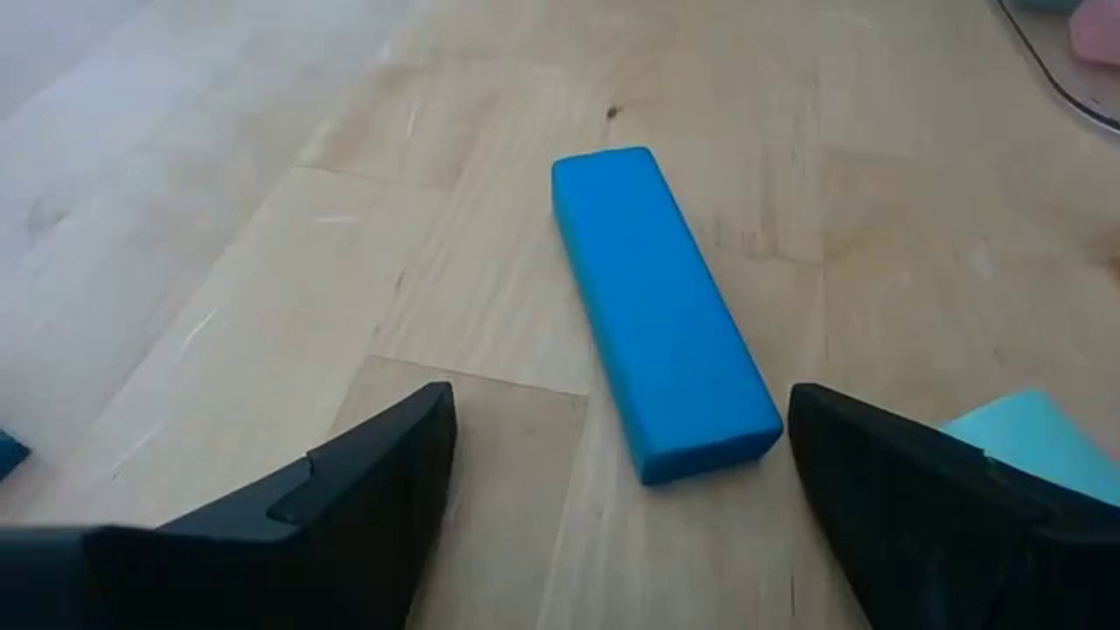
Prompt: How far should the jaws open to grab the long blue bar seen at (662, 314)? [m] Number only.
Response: 0.026

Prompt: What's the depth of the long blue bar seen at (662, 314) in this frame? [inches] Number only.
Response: 4.2

